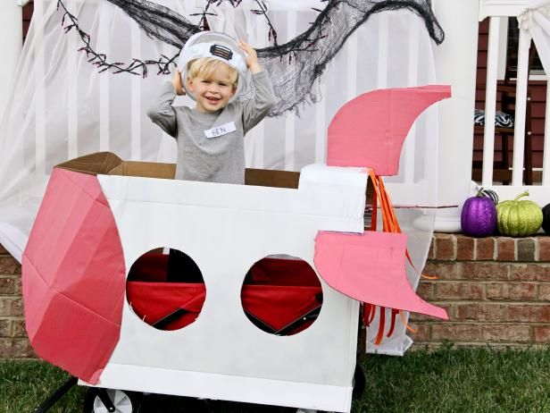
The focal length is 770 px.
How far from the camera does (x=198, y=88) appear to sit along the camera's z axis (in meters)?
2.54

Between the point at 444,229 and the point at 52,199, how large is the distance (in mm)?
1685

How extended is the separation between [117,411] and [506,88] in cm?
348

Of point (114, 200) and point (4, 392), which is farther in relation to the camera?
point (4, 392)

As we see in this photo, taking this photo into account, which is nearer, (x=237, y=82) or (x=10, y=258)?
(x=237, y=82)

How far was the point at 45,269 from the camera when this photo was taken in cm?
226

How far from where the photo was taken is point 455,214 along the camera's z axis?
327cm

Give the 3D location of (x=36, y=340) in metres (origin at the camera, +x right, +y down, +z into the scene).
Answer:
(-0.70, 0.39, 2.25)

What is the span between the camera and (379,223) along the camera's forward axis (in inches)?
125

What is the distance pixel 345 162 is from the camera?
2.43 metres

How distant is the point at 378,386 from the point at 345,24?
141cm

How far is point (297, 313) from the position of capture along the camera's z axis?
2.35 m

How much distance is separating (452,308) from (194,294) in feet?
4.44

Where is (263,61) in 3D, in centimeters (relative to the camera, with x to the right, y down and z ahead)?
(-4, -58, 305)

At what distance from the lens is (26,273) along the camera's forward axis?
7.81ft

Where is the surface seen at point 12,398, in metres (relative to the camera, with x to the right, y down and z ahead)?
(-0.95, 0.70, 2.79)

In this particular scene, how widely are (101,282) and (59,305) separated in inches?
5.3

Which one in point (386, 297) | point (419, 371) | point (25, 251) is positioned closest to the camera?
point (386, 297)

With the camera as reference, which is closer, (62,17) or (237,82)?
(237,82)

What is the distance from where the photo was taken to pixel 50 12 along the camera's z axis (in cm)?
304

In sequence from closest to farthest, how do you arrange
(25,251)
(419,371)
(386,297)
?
(386,297) < (25,251) < (419,371)

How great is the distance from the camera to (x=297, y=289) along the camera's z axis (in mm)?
2334

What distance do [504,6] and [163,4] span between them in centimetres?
144
